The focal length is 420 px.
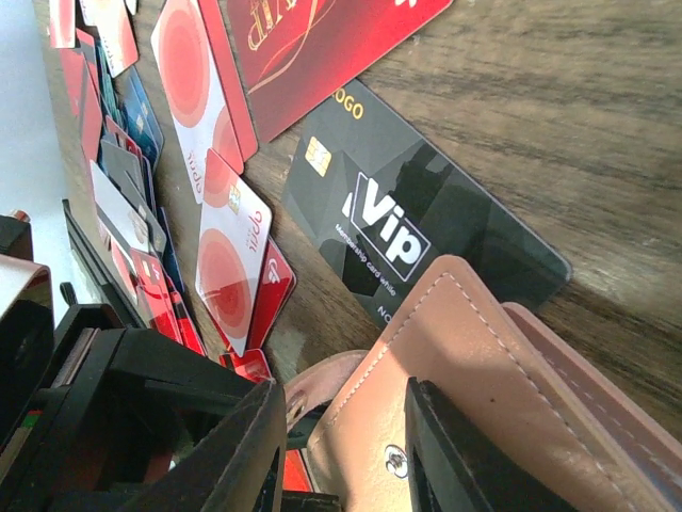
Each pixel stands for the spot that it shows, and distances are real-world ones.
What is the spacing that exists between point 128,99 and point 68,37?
10.2 centimetres

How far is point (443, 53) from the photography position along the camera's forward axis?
90 mm

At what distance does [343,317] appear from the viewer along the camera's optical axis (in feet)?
0.46

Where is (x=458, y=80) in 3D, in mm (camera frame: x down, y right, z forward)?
(-38, 26, 89)

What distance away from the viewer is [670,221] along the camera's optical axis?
67 mm

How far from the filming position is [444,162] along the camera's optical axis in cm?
9.6

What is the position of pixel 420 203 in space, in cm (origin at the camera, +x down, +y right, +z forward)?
(-1.3, 2.0, 10.4)

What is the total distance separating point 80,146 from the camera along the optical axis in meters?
0.39

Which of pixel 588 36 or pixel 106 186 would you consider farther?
pixel 106 186

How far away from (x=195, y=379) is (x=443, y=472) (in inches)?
3.73

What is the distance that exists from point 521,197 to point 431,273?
0.02 m

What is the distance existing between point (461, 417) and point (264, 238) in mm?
107

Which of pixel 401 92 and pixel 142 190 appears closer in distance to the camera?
pixel 401 92

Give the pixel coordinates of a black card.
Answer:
(427,203)

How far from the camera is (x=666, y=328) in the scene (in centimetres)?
7.0

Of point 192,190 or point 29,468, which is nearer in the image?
point 29,468

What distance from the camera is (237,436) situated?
2.66 inches

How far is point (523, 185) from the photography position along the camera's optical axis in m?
0.08
